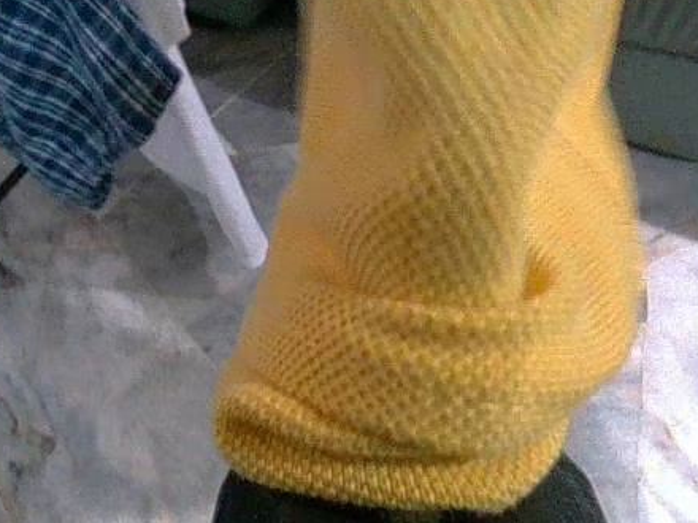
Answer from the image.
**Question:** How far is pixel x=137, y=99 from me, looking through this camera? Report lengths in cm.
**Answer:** 54.7

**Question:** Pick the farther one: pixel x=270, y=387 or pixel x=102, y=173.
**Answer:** pixel x=102, y=173

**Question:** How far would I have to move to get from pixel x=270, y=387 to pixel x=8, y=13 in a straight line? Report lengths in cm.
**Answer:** 51.6

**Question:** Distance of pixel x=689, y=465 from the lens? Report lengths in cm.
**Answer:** 76.8

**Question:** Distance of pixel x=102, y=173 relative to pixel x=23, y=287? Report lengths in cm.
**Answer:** 44.4

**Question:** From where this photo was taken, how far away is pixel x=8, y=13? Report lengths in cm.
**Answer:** 47.4

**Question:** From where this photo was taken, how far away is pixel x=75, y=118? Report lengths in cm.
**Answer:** 54.4

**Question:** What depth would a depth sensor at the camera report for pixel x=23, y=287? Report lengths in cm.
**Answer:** 93.1

